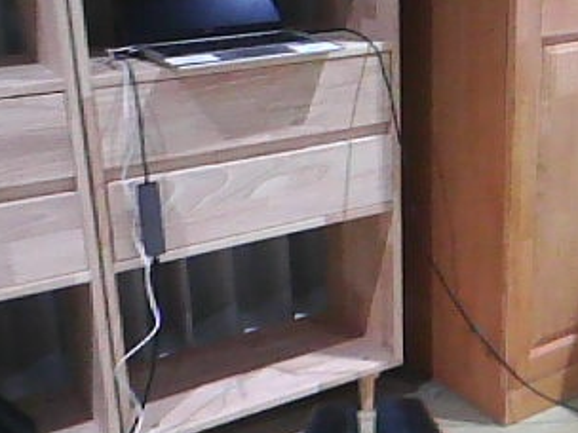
In this image, the depth of the surface at (518, 323) is roughly 1.8 m.
Comparing how far the surface at (499, 37) and the surface at (327, 356) are from the camera, the farther is the surface at (327, 356).
The vector from the surface at (499, 37) to the surface at (518, 323) has a length of 0.6 m.
From where the picture was taken, the surface at (540, 42) is about 1.6 m away.
The camera is separated from the surface at (516, 346) by 1.8 m.
The surface at (322, 301) sits 2.2 m from the camera.
The distance between the lens and the surface at (409, 357) is 2.1 m.
